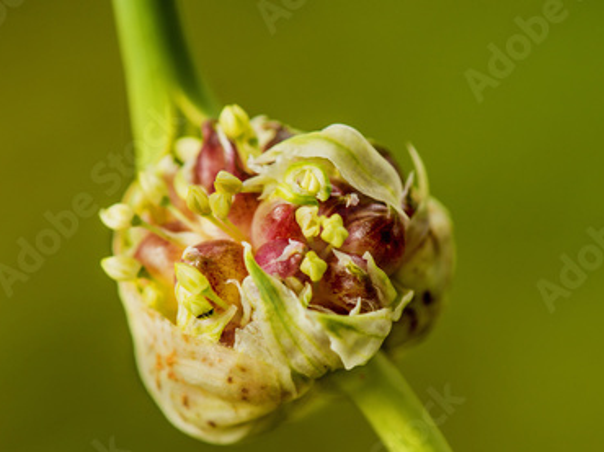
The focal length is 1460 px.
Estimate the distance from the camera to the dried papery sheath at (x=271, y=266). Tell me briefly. Approximately 13.1 cm.
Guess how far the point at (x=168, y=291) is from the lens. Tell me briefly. Depth: 13.6 cm.
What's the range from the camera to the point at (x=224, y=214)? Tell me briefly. I'd say 13.2 cm.
